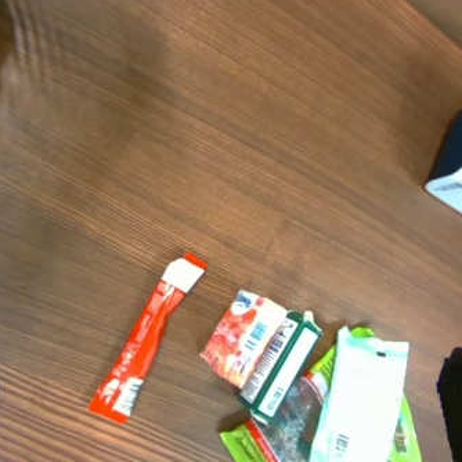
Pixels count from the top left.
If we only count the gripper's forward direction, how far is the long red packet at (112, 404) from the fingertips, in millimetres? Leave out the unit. 195
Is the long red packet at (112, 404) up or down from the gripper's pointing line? down
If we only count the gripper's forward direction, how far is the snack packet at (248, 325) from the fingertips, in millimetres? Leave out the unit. 222
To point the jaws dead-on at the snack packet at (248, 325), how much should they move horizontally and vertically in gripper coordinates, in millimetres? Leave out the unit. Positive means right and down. 24, 174
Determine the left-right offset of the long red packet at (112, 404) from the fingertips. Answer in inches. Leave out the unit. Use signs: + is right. -3.5
